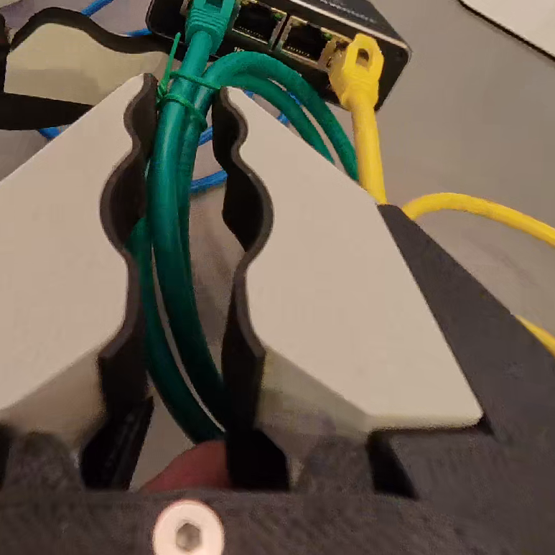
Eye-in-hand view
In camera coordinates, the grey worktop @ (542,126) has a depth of 31 cm.
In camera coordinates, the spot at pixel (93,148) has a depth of 10 cm.
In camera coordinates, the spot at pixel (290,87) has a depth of 16 cm.
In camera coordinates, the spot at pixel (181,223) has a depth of 13 cm.
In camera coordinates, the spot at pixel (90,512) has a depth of 6 cm.
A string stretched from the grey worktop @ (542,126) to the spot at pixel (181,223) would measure 25 cm.
